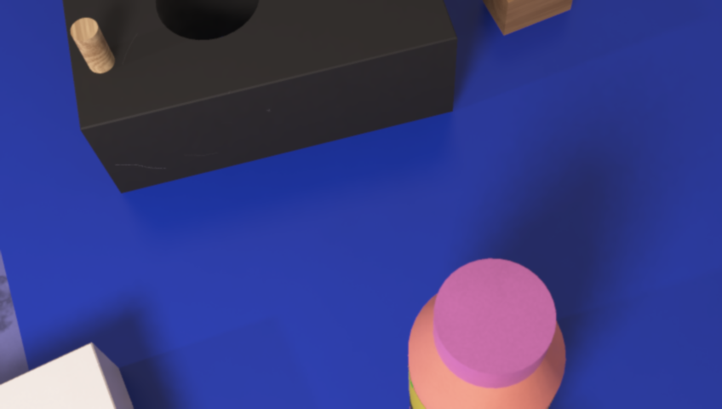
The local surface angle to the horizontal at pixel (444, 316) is 0 degrees.
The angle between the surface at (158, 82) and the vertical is 90 degrees.
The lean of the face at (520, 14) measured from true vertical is 0 degrees.
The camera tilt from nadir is 26 degrees.
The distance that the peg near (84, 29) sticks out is 19 millimeters.
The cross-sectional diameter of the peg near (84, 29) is 9 millimeters.
